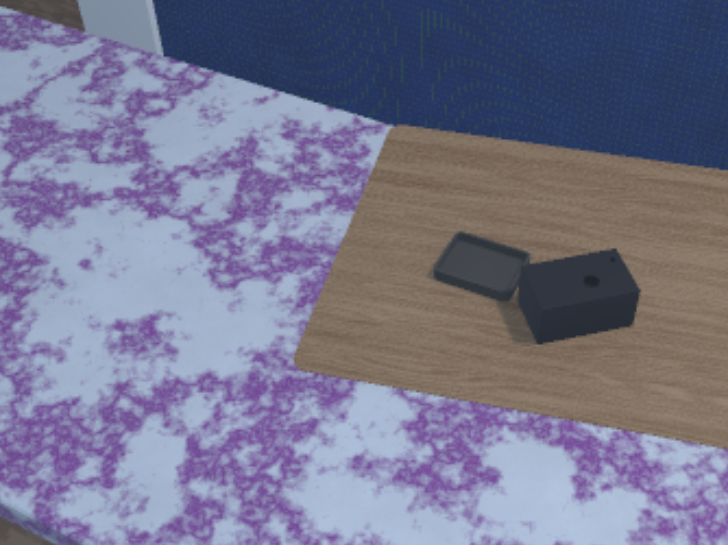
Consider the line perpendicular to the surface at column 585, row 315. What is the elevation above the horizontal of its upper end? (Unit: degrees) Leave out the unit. 0
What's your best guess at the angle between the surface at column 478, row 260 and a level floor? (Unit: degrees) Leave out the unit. 1
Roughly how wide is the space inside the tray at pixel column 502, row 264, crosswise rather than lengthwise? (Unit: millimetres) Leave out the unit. 51
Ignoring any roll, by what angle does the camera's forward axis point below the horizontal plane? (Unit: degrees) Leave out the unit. 44
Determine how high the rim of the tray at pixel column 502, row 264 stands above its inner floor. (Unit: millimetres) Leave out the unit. 9
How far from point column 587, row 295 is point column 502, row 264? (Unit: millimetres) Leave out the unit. 105
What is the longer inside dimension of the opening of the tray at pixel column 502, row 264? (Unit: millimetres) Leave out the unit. 66
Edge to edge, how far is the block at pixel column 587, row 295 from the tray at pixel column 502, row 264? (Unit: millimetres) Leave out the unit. 6
